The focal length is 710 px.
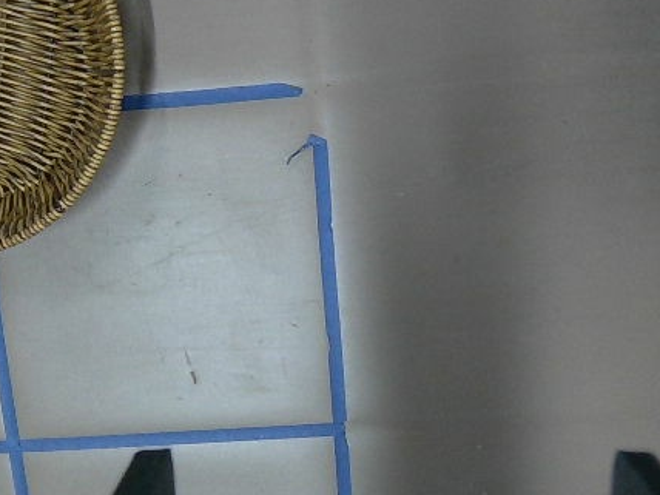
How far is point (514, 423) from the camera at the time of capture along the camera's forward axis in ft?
1.652

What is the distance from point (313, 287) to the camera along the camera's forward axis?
0.491 m

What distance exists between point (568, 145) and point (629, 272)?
96 millimetres

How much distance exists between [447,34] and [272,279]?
200 millimetres

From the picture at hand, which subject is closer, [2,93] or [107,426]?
[2,93]

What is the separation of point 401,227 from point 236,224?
11.2cm

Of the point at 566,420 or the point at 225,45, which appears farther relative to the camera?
the point at 566,420

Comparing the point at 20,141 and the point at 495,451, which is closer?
the point at 20,141

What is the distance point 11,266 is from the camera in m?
0.496

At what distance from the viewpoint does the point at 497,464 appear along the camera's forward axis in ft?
1.672

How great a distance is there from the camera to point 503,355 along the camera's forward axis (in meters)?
0.495

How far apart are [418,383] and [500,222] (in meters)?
0.125

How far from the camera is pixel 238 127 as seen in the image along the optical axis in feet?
1.553

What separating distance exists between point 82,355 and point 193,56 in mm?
223

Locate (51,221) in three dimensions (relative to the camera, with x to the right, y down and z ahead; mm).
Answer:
(-175, -17, 447)

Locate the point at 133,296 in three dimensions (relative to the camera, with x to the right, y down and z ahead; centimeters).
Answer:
(-13.7, 3.4, 49.6)

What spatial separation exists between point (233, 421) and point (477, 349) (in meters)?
0.179

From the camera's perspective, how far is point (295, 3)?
1.503 ft

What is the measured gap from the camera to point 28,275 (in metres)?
0.496

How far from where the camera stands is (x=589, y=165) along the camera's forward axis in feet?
1.542

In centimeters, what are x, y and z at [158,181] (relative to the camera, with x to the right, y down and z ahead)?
(-11.7, -4.5, 48.1)
